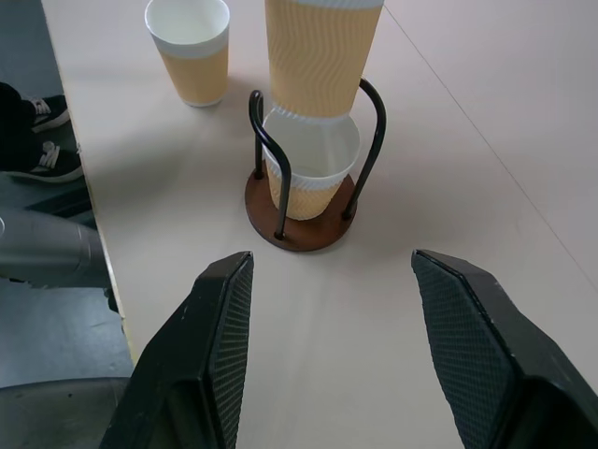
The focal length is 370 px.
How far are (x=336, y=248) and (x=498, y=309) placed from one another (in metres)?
0.261

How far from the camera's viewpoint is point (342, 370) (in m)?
0.292

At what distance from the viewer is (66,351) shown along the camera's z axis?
93.5 cm

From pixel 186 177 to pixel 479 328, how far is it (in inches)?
12.55

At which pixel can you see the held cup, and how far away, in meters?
[321, 56], 0.189 meters

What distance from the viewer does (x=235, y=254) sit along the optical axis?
97 mm

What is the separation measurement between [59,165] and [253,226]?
100.1 centimetres

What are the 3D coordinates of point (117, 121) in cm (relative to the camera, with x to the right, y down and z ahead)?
(-17.7, -10.3, 36.5)

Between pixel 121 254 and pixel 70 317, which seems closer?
pixel 121 254

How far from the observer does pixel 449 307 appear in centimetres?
8.0

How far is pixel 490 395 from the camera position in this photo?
65 mm

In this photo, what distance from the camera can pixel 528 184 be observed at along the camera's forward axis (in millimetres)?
386

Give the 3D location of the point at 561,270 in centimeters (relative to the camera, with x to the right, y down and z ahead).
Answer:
(26.0, 4.5, 35.4)

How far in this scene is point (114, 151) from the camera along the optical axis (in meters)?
0.352

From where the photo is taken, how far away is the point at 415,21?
0.457m

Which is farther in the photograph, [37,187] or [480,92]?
[37,187]

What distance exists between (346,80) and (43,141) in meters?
1.250

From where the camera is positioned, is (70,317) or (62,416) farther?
(70,317)
